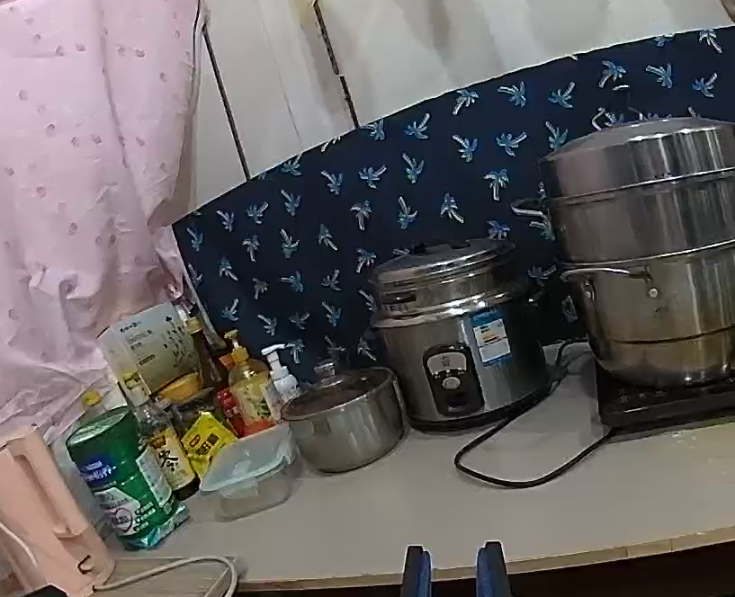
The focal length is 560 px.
[request] distance from camera to the spot at x=582, y=177?
1. 42 centimeters
2. 90 centimeters
3. 131 centimeters
4. 62 centimeters
[reply] 4
[request] Work out whether the spot at x=165, y=173 or the spot at x=469, y=144 is the more distant one.
1. the spot at x=469, y=144
2. the spot at x=165, y=173
[reply] 2
[request] Report the depth value at the spot at x=226, y=68.
1. 62 centimeters
2. 123 centimeters
3. 88 centimeters
[reply] 2
